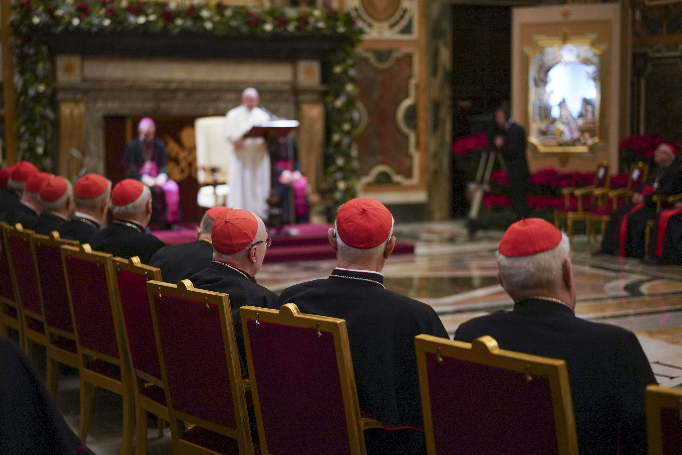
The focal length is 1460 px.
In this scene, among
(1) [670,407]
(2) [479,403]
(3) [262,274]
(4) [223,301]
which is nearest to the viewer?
(1) [670,407]

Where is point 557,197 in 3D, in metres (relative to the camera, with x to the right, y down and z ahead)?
(2.94, -0.41, 19.87)

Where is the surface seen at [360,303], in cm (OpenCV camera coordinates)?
(5, 21, 398)

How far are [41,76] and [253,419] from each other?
558 inches

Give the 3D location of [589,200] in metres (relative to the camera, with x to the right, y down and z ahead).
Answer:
(3.35, -0.37, 19.66)

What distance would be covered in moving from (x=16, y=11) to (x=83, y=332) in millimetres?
12558

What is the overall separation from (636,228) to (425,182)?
8.28m

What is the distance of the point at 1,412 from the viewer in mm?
2635

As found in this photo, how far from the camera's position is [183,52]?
1936 cm

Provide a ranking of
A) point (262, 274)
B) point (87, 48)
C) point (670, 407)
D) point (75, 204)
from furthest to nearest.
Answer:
point (87, 48) > point (262, 274) > point (75, 204) > point (670, 407)

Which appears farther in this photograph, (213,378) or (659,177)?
(659,177)

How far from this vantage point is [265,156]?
16547mm

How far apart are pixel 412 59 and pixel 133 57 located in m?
5.39

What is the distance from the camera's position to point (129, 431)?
544cm

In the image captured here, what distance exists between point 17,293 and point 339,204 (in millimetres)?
13275

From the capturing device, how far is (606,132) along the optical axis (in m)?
21.1

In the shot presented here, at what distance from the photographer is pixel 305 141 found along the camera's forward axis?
2047cm

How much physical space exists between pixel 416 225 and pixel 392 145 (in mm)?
1308

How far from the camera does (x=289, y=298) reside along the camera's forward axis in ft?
14.3

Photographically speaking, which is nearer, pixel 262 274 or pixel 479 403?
pixel 479 403

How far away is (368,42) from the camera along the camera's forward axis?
2219 cm

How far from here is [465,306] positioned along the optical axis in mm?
11055
